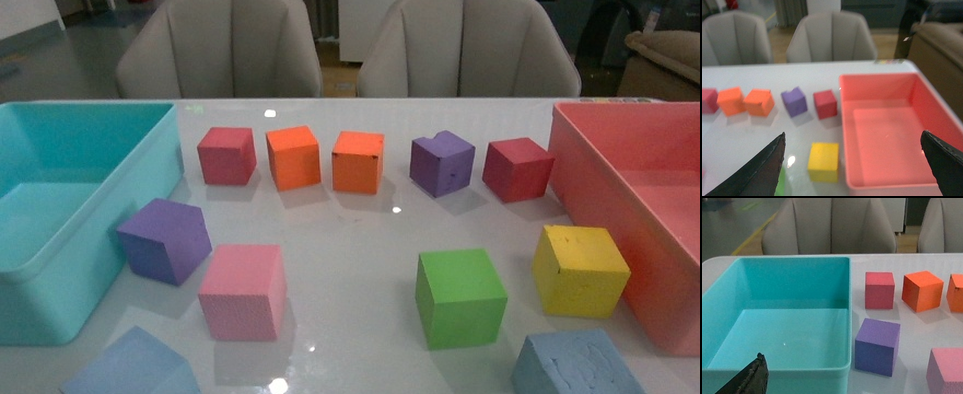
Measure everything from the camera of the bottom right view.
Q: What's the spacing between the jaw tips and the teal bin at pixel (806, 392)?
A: 0.239 m
